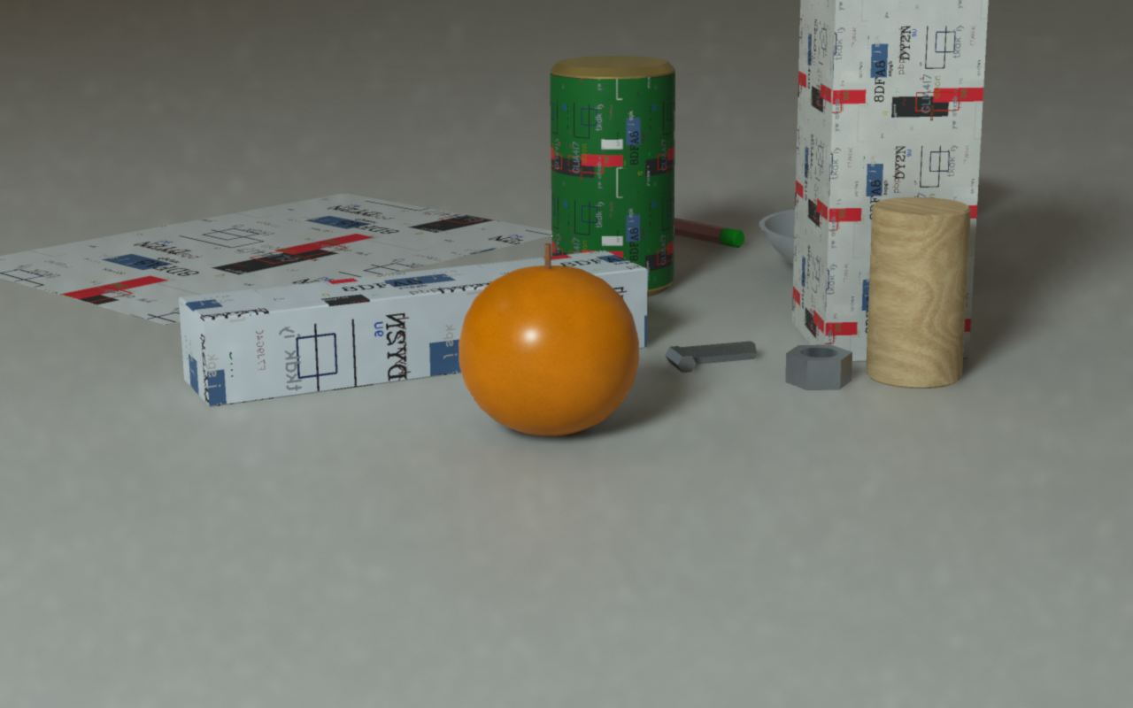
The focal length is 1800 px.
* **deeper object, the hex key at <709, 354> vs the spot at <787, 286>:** The spot at <787, 286>.
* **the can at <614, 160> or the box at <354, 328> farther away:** The can.
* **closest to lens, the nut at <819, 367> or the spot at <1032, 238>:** The nut at <819, 367>.
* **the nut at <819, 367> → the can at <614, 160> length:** 19.6 cm.
